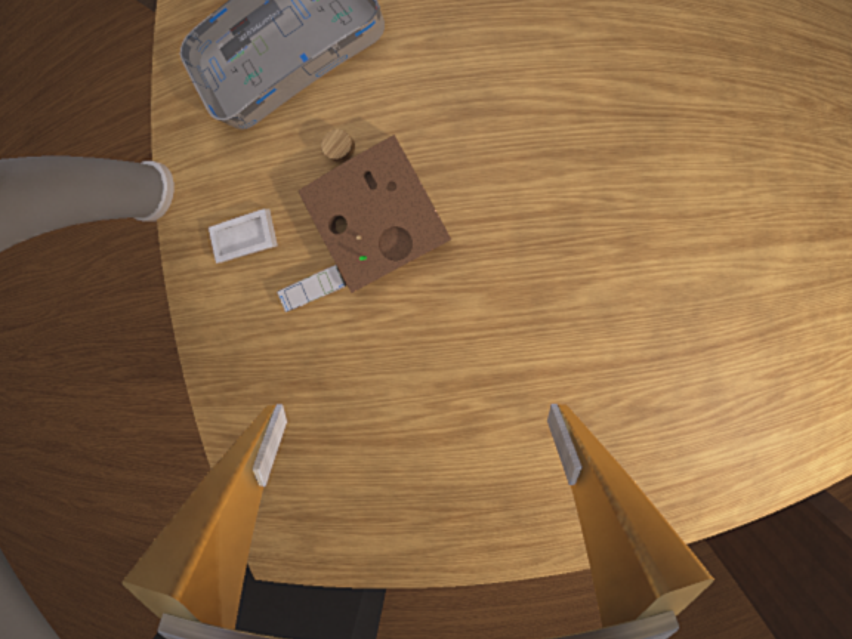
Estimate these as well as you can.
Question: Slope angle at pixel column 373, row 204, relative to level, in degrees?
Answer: 0

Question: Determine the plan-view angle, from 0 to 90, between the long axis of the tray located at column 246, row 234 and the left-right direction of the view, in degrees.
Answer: 13

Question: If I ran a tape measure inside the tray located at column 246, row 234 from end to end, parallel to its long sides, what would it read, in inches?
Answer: 3

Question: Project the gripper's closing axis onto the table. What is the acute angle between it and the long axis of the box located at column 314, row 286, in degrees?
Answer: 22

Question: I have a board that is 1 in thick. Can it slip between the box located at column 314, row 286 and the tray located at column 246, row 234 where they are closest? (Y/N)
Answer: Y

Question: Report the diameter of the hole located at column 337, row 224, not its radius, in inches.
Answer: 1

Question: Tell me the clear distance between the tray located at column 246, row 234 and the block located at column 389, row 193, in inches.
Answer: 2

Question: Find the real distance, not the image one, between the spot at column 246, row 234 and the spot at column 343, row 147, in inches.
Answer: 7

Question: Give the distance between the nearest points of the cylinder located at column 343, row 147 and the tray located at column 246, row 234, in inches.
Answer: 4

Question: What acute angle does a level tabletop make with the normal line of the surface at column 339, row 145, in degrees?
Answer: 89

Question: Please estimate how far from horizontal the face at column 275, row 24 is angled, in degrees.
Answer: 0

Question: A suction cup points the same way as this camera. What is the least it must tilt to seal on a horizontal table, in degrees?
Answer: 12

